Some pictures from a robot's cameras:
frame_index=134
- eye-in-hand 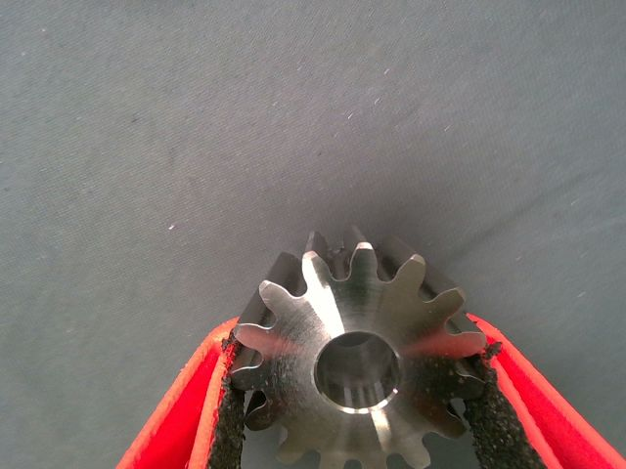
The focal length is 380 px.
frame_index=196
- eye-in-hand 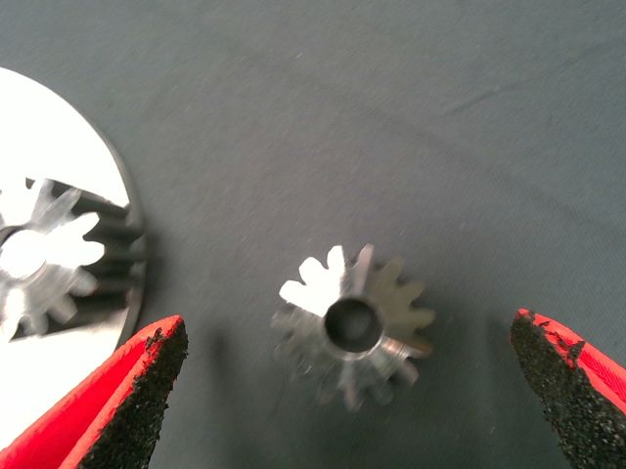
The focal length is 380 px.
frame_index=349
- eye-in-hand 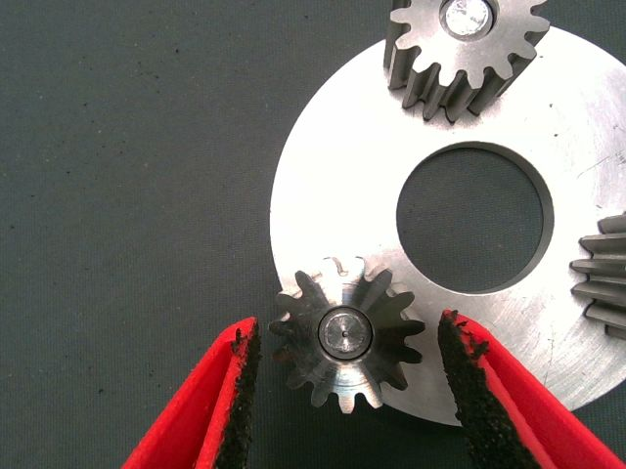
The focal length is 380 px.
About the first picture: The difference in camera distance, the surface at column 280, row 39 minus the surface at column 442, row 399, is 44 mm.
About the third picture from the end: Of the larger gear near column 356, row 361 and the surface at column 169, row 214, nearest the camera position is the larger gear near column 356, row 361.
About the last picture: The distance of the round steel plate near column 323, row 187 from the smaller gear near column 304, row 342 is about 57 mm.
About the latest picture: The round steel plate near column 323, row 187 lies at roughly 132 mm from the camera.
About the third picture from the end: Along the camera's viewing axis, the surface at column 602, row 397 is 147 mm out.
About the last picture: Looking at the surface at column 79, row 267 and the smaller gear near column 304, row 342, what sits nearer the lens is the smaller gear near column 304, row 342.
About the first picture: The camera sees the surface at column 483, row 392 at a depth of 72 mm.
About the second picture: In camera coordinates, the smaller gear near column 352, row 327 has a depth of 114 mm.
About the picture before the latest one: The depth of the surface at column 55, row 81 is 131 mm.
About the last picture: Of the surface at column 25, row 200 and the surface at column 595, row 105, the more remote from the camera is the surface at column 25, row 200.
